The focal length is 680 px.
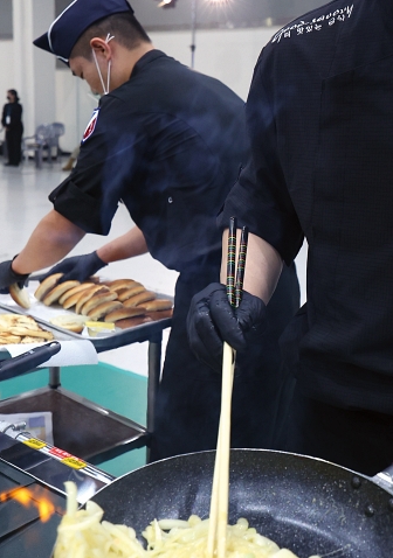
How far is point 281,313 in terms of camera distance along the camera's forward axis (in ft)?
7.07

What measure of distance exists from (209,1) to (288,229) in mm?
10579

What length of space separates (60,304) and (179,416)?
54 cm

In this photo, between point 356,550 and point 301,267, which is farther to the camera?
point 301,267

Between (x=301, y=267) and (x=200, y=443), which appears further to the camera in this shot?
(x=301, y=267)

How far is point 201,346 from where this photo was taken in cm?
114

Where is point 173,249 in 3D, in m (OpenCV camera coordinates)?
(-0.07, -0.10, 2.18)

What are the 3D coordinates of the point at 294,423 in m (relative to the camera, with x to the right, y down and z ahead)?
(0.19, 0.28, 1.36)

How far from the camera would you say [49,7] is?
39.4 feet

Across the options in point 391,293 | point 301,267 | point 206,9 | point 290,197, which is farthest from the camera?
point 206,9

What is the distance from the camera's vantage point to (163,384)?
222cm

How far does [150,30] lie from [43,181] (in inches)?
142

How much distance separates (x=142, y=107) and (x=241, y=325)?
45.7 inches

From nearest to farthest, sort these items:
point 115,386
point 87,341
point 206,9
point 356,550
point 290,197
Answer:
point 356,550, point 290,197, point 87,341, point 115,386, point 206,9

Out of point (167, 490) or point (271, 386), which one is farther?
point (271, 386)

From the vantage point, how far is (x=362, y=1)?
1.15 metres

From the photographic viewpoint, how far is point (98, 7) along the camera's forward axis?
85.9 inches

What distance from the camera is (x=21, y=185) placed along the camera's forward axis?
1007cm

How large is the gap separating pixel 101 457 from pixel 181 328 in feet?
1.82

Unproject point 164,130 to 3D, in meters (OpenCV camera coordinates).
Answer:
(-0.10, -0.46, 2.08)

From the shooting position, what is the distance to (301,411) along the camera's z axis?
131 centimetres

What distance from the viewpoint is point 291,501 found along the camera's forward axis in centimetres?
93

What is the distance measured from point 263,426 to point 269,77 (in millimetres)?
1328
